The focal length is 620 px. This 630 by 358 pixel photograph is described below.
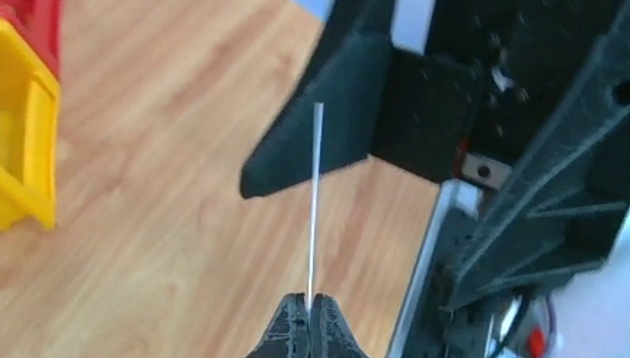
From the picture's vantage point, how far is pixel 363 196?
0.586 m

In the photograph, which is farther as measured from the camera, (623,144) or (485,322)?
(485,322)

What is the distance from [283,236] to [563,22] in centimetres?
32.8

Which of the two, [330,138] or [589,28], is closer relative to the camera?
[589,28]

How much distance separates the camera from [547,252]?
0.686 ft

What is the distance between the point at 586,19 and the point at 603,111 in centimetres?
4.4

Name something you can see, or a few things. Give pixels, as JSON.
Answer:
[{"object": "card", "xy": [313, 200]}]

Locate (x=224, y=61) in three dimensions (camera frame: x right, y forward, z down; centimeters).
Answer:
(-8.6, 60.2, -11.1)

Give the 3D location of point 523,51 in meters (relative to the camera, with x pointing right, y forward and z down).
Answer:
(0.075, 0.229, -0.046)

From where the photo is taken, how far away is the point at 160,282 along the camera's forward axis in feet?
1.411

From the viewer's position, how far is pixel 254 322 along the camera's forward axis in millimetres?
447

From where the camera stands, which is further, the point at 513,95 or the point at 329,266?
the point at 329,266

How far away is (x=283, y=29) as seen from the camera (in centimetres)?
67.8

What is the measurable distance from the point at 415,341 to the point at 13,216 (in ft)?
1.029

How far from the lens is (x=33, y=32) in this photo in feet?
1.488

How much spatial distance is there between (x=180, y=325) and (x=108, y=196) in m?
0.110

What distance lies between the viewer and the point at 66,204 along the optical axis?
1.415 feet

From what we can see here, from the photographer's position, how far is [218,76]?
1.918 ft
